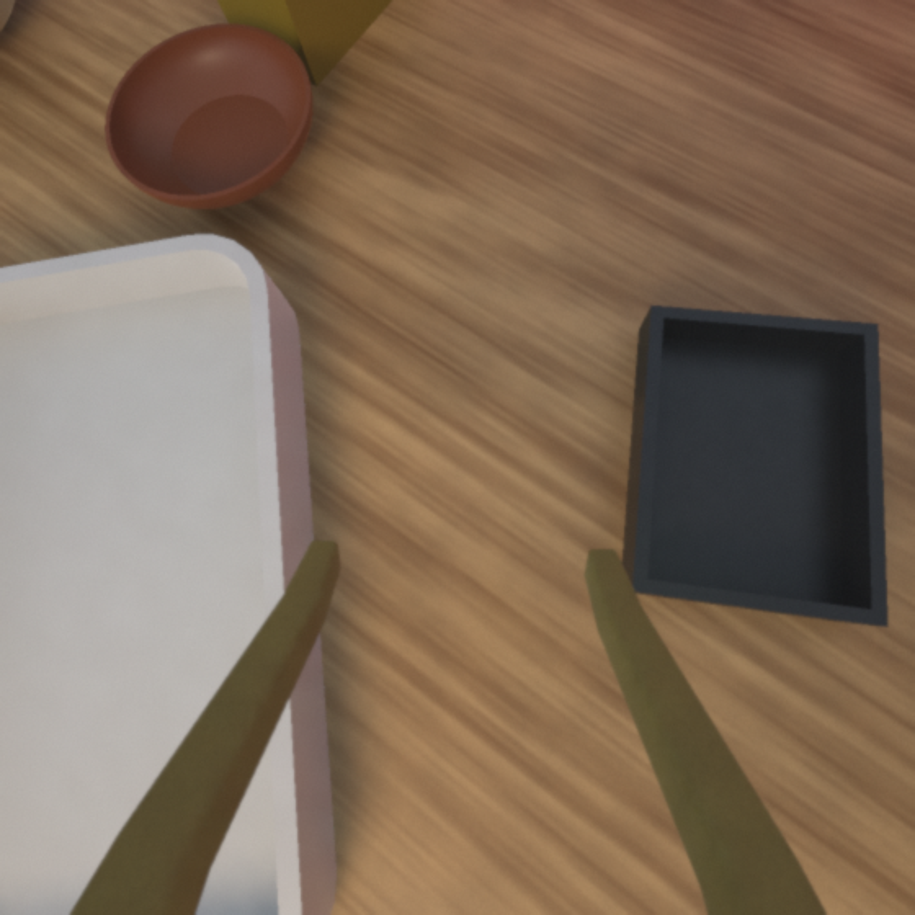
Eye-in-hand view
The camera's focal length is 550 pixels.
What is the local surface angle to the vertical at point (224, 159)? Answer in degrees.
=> 90°
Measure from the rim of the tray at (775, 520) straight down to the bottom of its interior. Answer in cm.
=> 1.5 centimetres
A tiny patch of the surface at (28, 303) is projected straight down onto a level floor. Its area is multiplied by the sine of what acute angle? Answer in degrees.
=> 0°
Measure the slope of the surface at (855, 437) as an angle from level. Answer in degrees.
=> 90°
